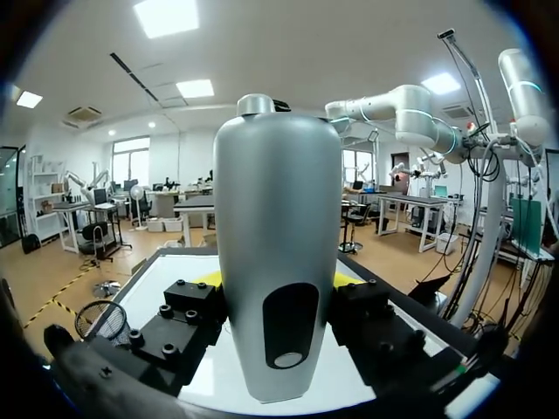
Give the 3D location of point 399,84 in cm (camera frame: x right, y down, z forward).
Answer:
(198.7, -198.0, 207.9)

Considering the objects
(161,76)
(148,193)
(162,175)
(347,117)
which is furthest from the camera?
(162,175)

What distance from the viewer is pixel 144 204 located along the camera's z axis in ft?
11.429

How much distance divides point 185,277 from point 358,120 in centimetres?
79.0

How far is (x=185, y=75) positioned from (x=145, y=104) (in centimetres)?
135.1

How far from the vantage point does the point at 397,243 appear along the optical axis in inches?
102.65

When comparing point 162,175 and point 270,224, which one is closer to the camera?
point 270,224

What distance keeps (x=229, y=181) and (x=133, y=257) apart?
2847mm

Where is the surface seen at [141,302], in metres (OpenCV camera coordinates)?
(-0.300, 0.214, 0.273)

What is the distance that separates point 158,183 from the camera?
456.1 cm

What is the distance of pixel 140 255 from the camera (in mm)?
2039

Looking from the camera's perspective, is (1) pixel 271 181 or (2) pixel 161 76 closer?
(1) pixel 271 181

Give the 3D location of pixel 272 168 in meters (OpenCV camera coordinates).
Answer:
(-0.002, -0.013, 0.064)

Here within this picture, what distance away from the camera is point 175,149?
459.4 cm

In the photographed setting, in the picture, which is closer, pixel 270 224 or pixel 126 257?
pixel 270 224

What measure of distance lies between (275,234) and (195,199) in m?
2.255

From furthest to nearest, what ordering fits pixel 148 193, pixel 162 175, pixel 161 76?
pixel 162 175 > pixel 148 193 > pixel 161 76

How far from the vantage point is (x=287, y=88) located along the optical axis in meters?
2.845

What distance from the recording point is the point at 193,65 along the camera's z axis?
179.7cm

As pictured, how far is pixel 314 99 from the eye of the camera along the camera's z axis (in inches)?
129.32

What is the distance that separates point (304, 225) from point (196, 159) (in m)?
5.386

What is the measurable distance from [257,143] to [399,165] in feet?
12.227

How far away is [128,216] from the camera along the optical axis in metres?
4.015
